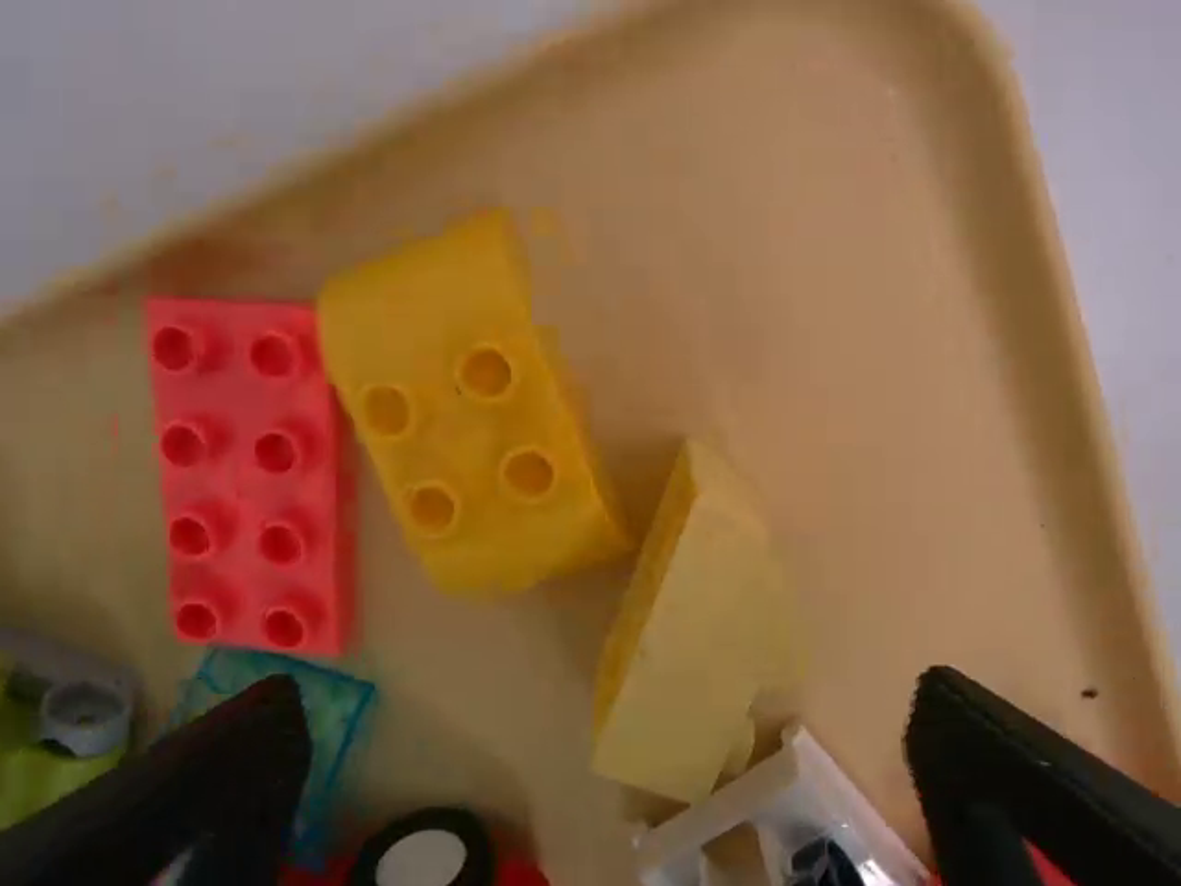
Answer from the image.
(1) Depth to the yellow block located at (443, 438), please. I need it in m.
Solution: 0.11 meters.
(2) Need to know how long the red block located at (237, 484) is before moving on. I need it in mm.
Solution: 64 millimeters.
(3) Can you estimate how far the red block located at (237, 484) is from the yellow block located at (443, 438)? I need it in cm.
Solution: 4 centimeters.
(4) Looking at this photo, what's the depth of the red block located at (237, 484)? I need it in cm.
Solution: 12 centimeters.
